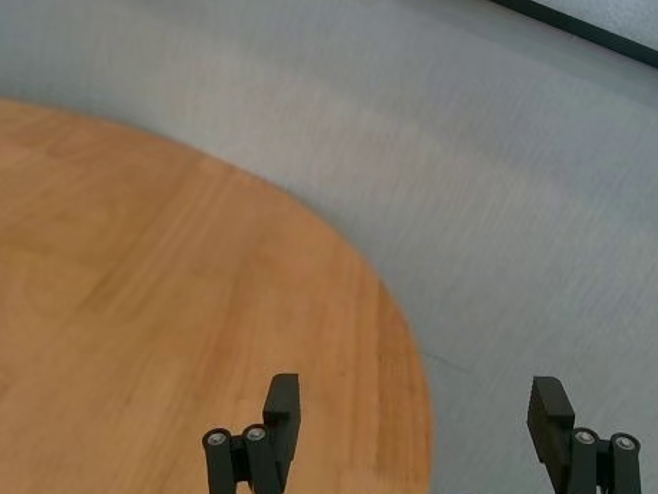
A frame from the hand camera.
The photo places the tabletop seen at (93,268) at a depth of 400 millimetres.
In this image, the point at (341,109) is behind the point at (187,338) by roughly 174 millimetres.
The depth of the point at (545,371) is 577 millimetres.
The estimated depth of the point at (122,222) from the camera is 455 millimetres.
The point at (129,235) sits 445 millimetres from the camera.
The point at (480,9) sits 460 millimetres from the camera.
